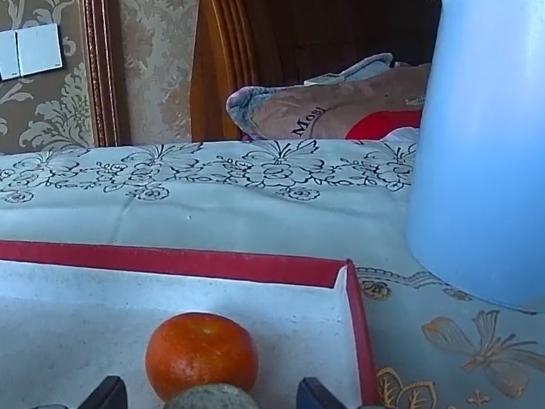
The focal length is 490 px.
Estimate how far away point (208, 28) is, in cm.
100.3
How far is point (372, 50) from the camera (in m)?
1.381
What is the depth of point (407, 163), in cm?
44.5
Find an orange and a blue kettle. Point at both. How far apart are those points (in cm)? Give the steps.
Orange: at (201, 355), depth ≈ 17.6 cm
Blue kettle: at (537, 126), depth ≈ 20.7 cm
Offset in the image plane ≈ 20.1 cm
Depth offset = 20.7 − 17.6 = 3.1 cm
Distance = √(offset in the image plane² + depth offset²) = √(20.1² + 3.1²) = 20.3 cm
